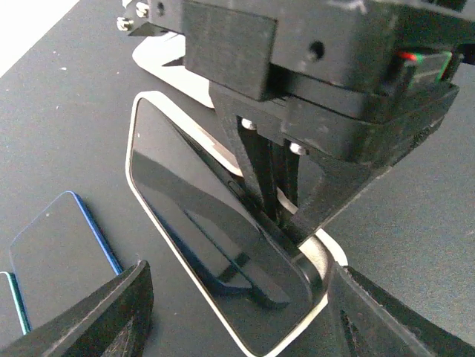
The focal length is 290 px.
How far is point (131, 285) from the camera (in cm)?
7.8
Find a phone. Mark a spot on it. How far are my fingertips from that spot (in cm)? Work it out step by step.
Where the fingertips would meet: pixel (240, 281), depth ≈ 9.6 cm
Phone: pixel (61, 256), depth ≈ 21.6 cm
Forward = object depth − fingertip depth = 21.6 − 9.6 = 12.0 cm
Right of the fingertips ≈ -13.3 cm
Down from the fingertips ≈ 2.4 cm
Distance = √(forward² + right² + down²) = √(12.0² + (-13.3)² + 2.4²) = 18.1 cm
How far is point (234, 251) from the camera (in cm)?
13.3
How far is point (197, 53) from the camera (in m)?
0.06
